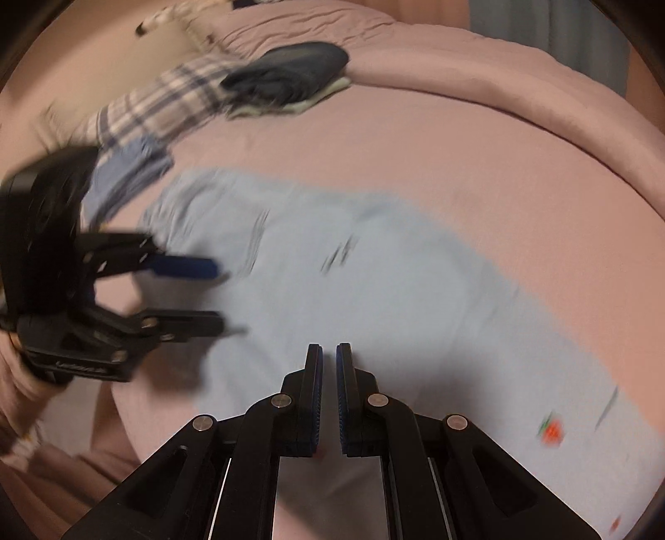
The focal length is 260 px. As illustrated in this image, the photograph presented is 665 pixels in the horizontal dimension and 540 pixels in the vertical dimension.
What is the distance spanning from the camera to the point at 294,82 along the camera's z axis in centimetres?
32.0

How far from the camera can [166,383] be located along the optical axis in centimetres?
14.6

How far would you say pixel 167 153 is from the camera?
1.230ft

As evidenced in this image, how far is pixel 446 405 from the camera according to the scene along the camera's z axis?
0.11m

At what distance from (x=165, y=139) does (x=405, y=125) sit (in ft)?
1.67

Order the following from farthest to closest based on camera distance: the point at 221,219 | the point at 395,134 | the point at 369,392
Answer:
the point at 395,134 > the point at 221,219 > the point at 369,392

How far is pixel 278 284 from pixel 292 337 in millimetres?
38

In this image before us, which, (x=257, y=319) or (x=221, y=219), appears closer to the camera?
(x=257, y=319)

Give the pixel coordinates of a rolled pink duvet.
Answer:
(498,74)

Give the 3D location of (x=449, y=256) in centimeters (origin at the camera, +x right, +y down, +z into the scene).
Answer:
(7.6, -1.8, 15.6)

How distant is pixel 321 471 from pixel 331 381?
49mm

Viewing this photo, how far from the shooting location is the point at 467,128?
0.832 feet

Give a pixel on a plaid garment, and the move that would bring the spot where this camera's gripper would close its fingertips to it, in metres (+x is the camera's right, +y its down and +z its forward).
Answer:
[166,108], offset (-0.381, -0.435, 0.258)

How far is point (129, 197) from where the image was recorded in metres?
0.34

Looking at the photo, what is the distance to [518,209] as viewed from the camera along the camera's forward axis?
0.17 m

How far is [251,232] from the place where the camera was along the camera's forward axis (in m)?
0.19

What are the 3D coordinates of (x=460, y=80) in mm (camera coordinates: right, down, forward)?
(204, -326, 278)

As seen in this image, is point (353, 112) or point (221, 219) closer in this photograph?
point (221, 219)

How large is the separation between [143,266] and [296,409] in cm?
12.9
